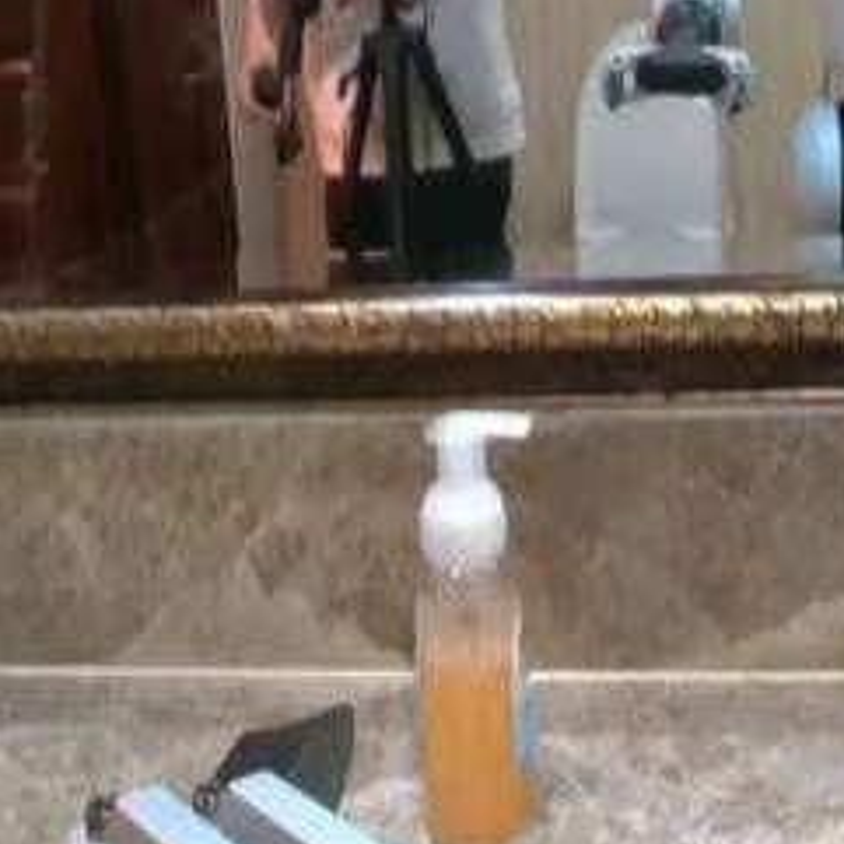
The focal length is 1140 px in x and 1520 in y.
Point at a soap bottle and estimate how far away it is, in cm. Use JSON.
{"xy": [464, 614], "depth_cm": 51.7}
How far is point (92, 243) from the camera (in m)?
1.886
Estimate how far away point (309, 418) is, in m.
0.625
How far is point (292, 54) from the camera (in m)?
1.453
